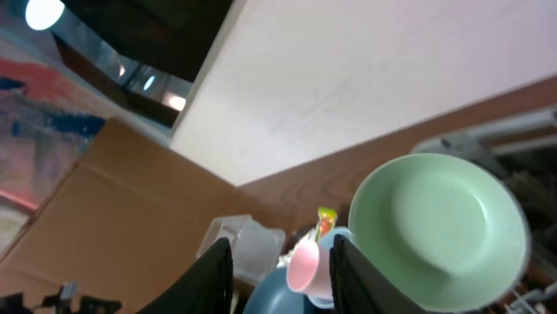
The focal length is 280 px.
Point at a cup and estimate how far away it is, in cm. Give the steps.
Location: (308, 277)
Opposite edges: (309, 241), (309, 295)
Span in the image = 295 − 241 = 54 px
Real span ≈ 7.4 cm
Distance = focal length × real span / span in the image = 280 × 7.4 / 54 = 38.4 cm
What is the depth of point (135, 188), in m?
1.132
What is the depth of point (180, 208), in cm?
119.8
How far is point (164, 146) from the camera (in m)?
1.219
